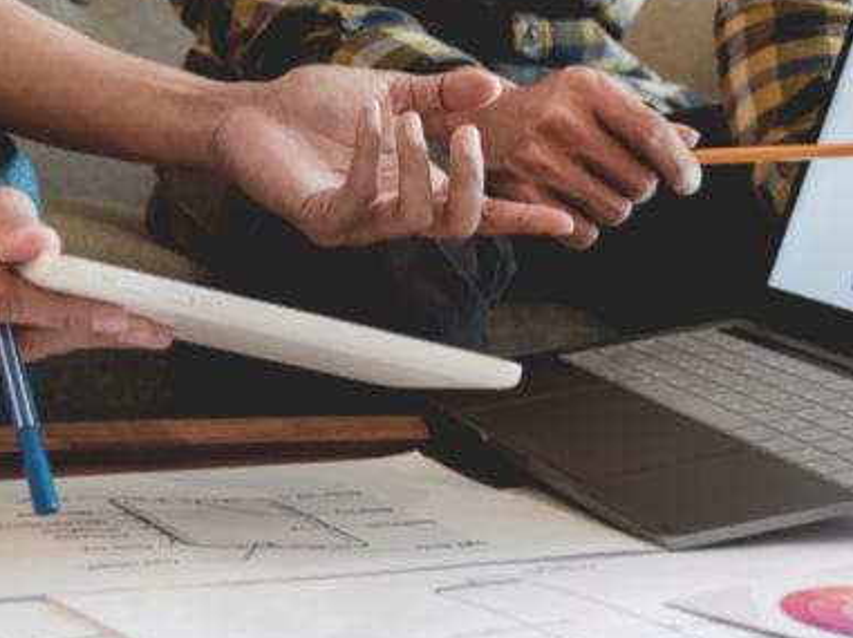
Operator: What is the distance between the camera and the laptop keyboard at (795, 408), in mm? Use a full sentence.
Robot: The distance between the lens and the laptop keyboard at (795, 408) is 1032 mm.
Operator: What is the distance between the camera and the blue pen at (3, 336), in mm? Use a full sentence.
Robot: The distance between the lens and the blue pen at (3, 336) is 872 mm.
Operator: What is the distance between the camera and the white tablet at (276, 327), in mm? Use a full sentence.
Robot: The distance between the lens and the white tablet at (276, 327) is 822 mm.
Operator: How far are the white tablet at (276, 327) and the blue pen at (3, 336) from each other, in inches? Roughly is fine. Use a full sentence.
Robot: The actual distance between the white tablet at (276, 327) and the blue pen at (3, 336) is close to 4 in.
